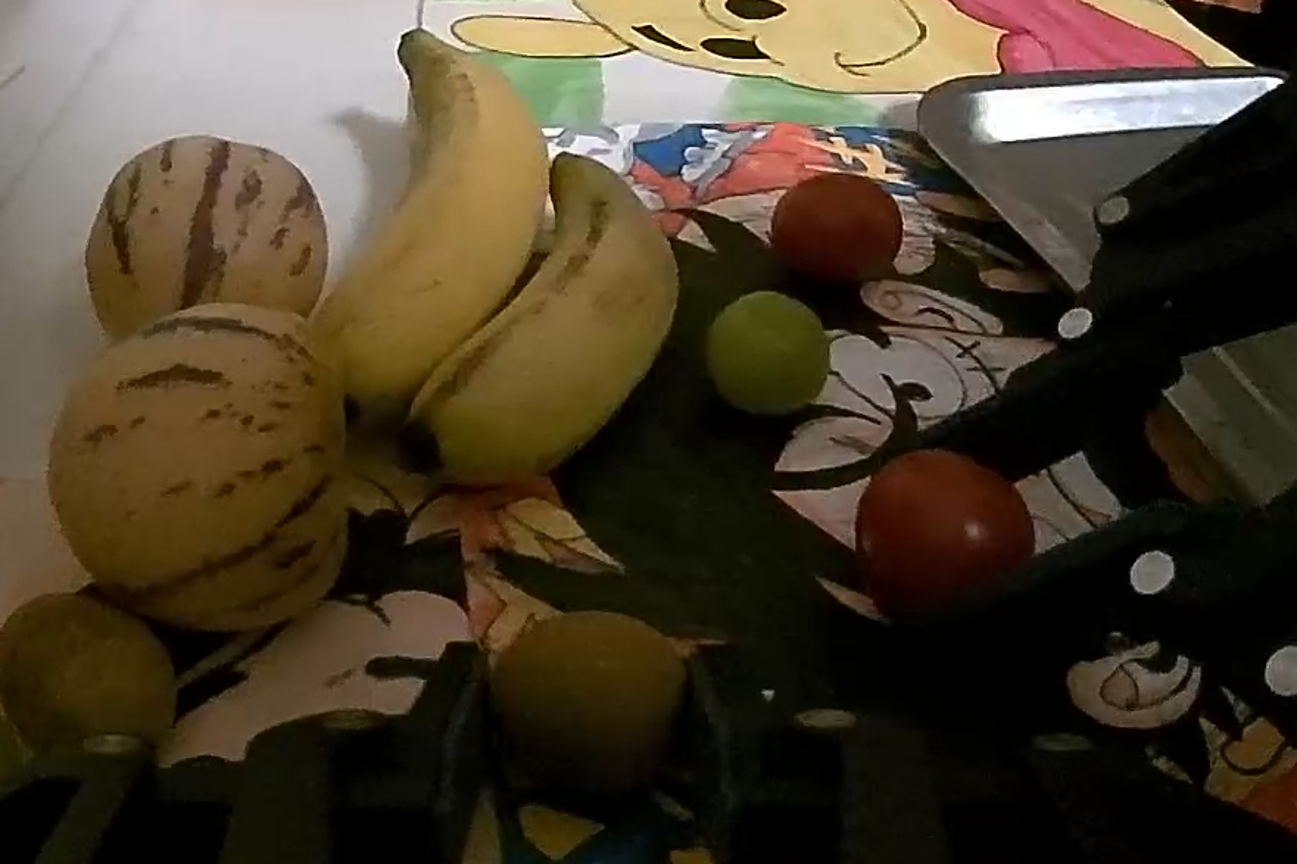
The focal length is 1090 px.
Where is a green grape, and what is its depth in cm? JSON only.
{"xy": [766, 343], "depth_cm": 21.9}
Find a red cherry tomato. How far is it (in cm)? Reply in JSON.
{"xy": [945, 523], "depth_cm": 17.5}
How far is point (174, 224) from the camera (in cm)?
19.8
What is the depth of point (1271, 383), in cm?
24.5
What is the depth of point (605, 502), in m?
0.21
